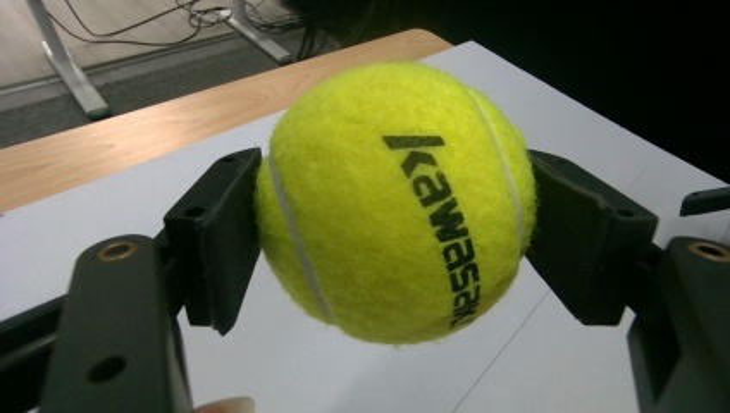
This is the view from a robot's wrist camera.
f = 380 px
distance camera to the point at x=658, y=324 = 6.4cm
dist the point at x=498, y=315 to the point at x=66, y=154 = 39.9cm
measured distance the point at x=74, y=200 to the ball at x=396, y=202 = 31.9cm
depth at the ball at x=396, y=202 = 5.9cm
the point at x=66, y=154 distance from lens = 34.0cm
the point at x=16, y=217 camera range = 26.6cm
range the point at x=16, y=217 to the point at x=341, y=66 = 39.4cm
